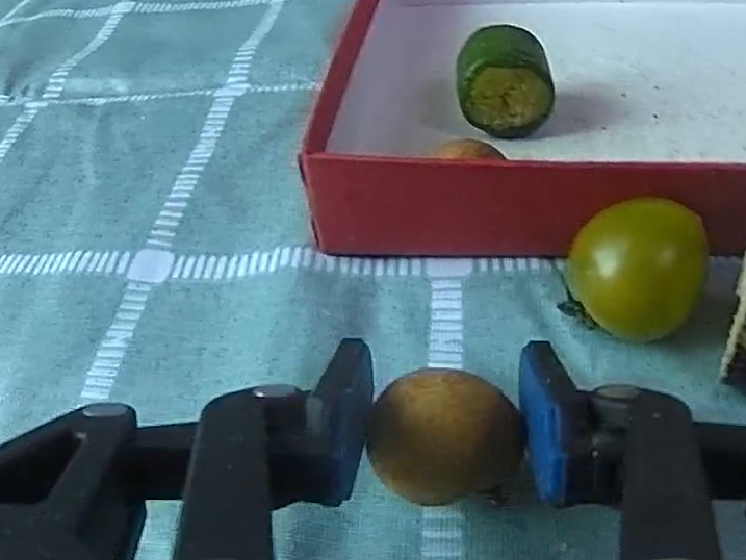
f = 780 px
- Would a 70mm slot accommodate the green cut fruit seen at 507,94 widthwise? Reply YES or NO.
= YES.
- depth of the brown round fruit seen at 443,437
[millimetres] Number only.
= 129
